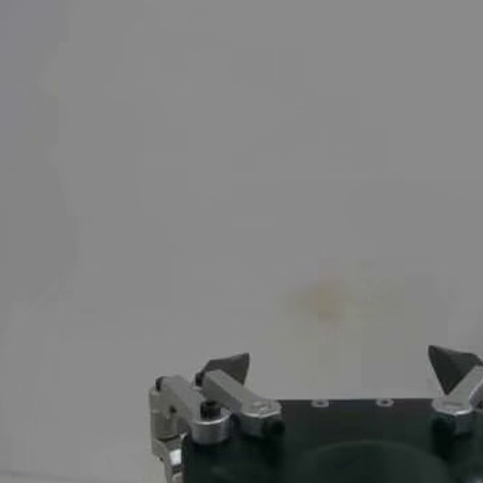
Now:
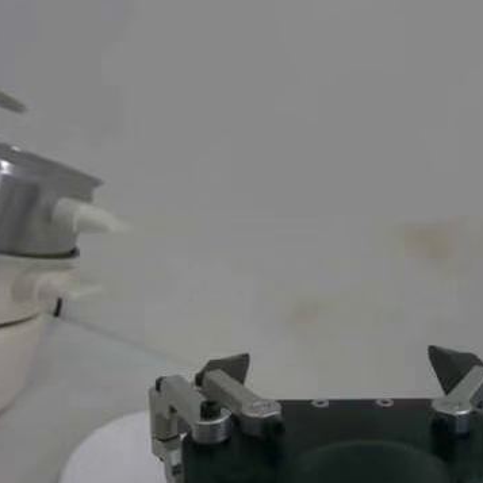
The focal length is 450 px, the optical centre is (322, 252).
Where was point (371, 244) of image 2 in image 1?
[257, 314]
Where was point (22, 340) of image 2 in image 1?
out of view
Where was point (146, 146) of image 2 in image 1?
[1, 254]
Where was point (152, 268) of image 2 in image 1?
[24, 384]
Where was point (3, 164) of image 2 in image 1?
out of view
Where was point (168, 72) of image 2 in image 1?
[14, 173]
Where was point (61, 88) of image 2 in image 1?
out of view
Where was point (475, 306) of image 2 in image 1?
[372, 355]
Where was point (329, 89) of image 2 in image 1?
[188, 168]
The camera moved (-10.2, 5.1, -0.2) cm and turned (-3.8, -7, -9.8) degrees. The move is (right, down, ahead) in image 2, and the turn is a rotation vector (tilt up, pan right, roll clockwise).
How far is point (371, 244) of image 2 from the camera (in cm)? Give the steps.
Match in image 1: (257, 314)
Lens distortion: small
With the camera's turn undone = (257, 314) rotated by (3.8, 7, 9.8) degrees = (306, 276)
Parallax in x = 306 - 371 = -65 px
Pixels from centre = 306 - 322 = -16 px
Depth = (focal length * move right - pixels from centre * move ahead) / parallax = (450 * (-10.2) - (-16) * (-0.2)) / (-65) = (-4590 - 3.2) / (-65) = -4593.2 / (-65) = 70.7 cm
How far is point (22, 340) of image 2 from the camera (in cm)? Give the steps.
Match in image 1: out of view, so can't triangulate
Depth: about 37.3 cm
